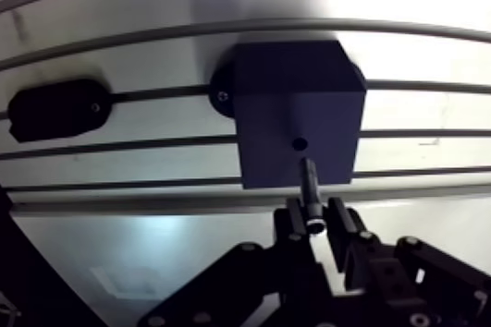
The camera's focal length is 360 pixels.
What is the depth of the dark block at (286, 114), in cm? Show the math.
Real size: about 7.3 cm
Opposite edges: (235, 116), (362, 112)
Size in pixels = sqrt((362 - 235)^2 + (116 - 112)^2) = 127 px
Depth = focal length * real size / size in pixels = 360 * 7.3 / 127 = 20.7 cm
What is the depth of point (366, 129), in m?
0.297
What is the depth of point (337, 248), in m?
0.151
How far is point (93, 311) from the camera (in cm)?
54.6
